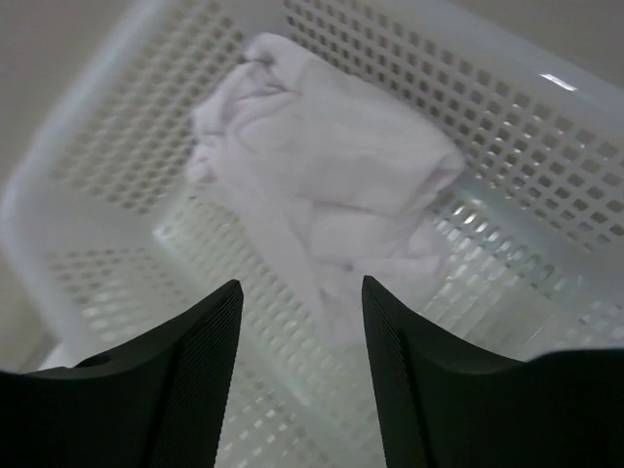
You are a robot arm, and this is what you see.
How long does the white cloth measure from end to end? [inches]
8.6 inches
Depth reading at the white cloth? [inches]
8.6 inches
